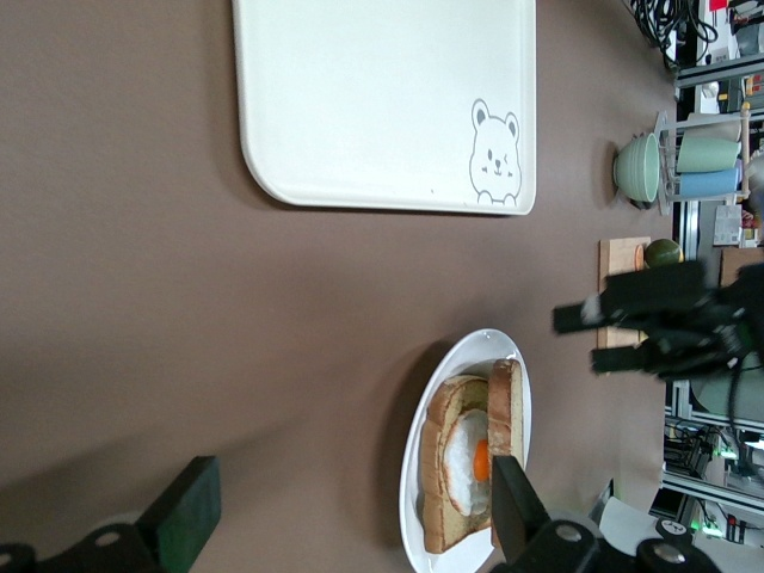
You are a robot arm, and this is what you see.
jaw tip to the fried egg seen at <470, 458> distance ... 257 mm.
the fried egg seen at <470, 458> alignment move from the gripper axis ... Right: 83 mm / down: 100 mm.
